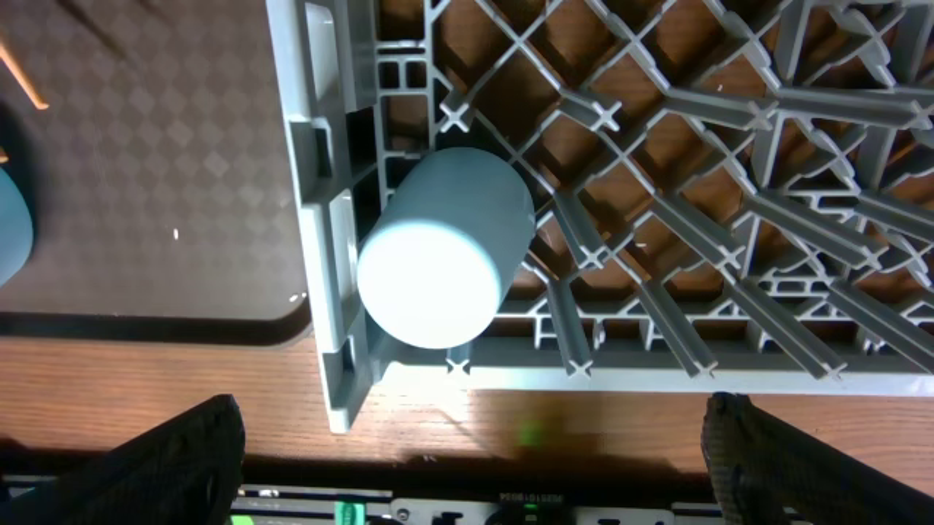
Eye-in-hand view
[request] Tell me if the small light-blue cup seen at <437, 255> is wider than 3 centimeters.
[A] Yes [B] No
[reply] A
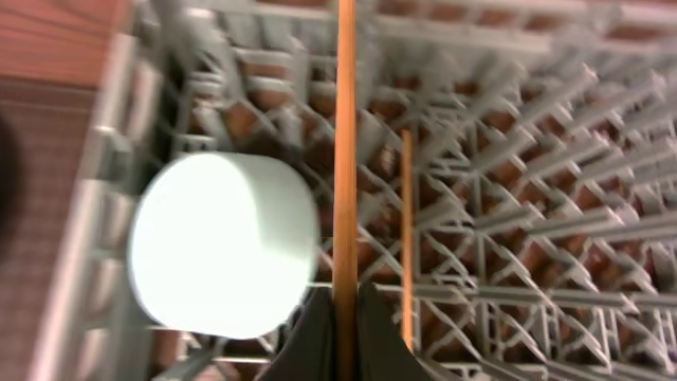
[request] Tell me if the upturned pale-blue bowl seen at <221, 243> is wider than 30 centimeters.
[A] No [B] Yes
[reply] A
